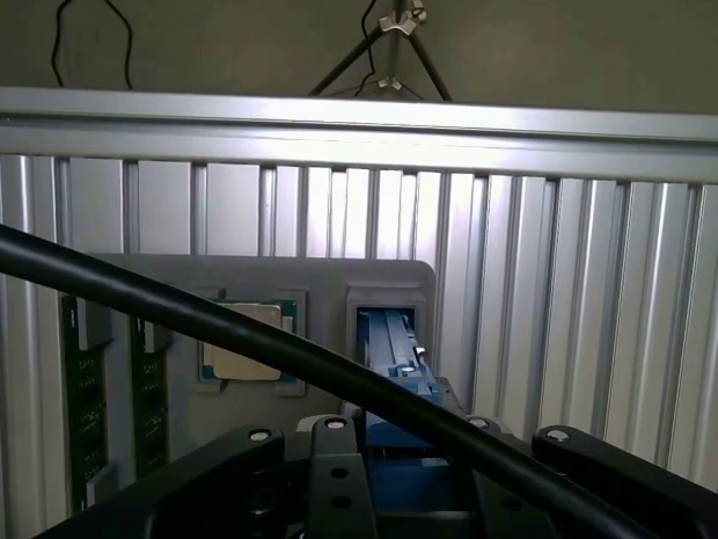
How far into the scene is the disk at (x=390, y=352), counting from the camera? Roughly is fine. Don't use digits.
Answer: One hundred sixty-two millimetres.
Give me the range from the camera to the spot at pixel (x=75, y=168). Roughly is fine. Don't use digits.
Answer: Two hundred fifty-eight millimetres.
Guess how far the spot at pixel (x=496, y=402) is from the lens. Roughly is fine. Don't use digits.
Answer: Two hundred sixty-seven millimetres.
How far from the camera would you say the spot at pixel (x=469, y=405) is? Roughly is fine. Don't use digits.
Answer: Two hundred sixty-seven millimetres.
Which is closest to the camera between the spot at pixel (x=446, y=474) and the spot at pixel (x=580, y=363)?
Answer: The spot at pixel (x=446, y=474).
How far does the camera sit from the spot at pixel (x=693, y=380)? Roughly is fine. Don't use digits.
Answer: Two hundred sixty-four millimetres.
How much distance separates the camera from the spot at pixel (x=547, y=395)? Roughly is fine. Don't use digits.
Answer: Two hundred sixty-six millimetres.
